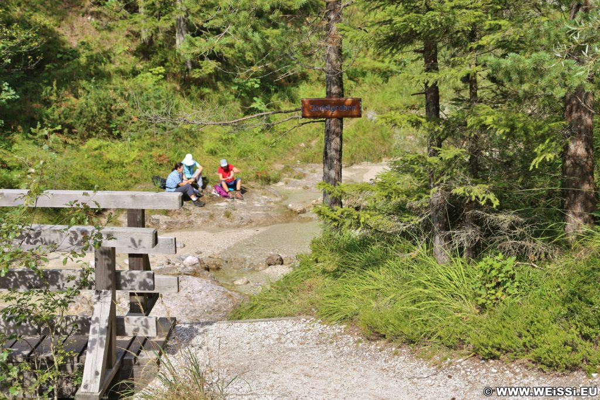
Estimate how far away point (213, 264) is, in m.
10.250
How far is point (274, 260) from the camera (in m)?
10.219
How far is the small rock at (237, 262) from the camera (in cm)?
1035.2
